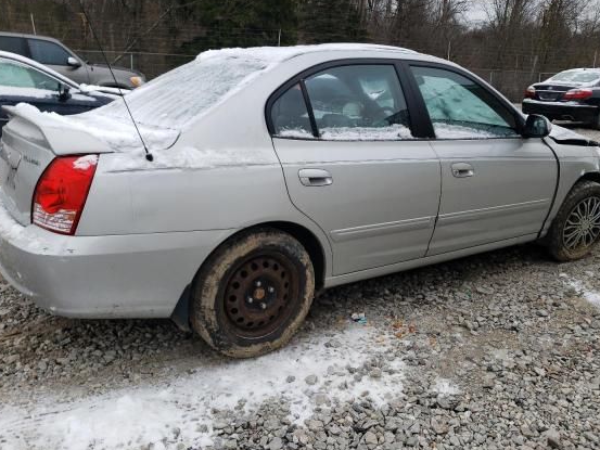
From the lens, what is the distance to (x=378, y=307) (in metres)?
3.54

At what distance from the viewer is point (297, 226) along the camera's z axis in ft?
9.34

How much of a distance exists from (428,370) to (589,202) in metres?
2.47

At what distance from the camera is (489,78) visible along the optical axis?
2183 centimetres

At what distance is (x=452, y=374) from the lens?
2.84 meters

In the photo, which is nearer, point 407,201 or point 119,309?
point 119,309

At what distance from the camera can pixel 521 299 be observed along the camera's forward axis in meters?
3.73

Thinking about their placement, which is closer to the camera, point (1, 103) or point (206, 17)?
point (1, 103)

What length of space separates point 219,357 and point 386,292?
1380 mm

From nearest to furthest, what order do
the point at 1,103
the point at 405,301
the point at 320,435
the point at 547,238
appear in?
the point at 320,435 → the point at 405,301 → the point at 547,238 → the point at 1,103

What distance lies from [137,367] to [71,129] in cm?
124

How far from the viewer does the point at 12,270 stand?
2.53m

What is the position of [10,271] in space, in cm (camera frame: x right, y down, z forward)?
(-139, 22, 257)

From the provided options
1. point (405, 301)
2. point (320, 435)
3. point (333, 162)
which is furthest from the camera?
point (405, 301)

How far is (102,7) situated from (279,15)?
21.2 feet

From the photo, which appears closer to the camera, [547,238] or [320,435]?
[320,435]

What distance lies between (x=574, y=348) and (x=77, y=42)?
17.9 metres

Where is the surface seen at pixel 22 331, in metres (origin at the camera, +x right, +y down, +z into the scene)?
(-1.57, 0.60, 3.02)

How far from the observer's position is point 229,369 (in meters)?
2.78

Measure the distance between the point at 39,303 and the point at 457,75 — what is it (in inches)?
113

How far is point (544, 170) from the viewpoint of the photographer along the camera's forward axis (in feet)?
12.9

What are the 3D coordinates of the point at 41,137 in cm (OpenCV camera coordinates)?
(-120, -41, 246)

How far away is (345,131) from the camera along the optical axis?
303 cm
